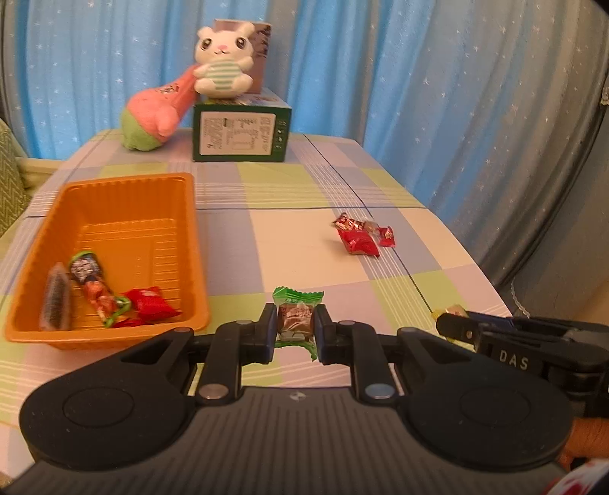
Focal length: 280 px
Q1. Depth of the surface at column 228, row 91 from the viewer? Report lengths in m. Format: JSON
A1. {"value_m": 0.505}

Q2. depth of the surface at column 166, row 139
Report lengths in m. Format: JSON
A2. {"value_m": 0.574}

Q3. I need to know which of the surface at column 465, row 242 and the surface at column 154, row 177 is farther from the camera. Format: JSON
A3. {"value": "surface at column 465, row 242"}

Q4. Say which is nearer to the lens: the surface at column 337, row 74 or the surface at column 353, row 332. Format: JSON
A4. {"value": "surface at column 353, row 332"}

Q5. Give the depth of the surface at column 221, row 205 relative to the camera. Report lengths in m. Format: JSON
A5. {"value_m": 0.454}

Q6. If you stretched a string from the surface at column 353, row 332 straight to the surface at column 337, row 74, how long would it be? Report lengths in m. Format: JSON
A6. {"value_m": 0.898}

